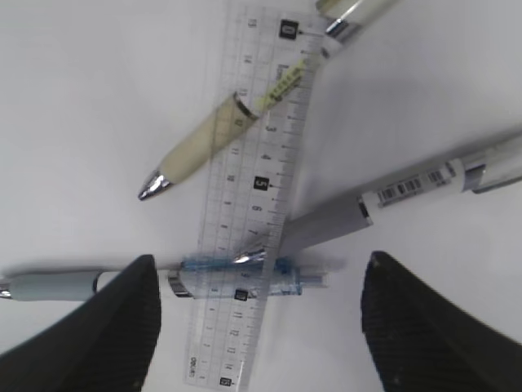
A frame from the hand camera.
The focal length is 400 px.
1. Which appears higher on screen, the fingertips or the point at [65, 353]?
the fingertips
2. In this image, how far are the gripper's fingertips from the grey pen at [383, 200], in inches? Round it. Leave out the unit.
2
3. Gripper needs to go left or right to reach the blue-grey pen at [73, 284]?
left
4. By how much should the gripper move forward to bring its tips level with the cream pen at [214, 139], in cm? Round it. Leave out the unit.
3
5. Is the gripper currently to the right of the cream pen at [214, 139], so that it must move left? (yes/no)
yes
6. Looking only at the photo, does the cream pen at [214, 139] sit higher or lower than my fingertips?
higher
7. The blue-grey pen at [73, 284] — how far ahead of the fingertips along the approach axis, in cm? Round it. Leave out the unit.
4
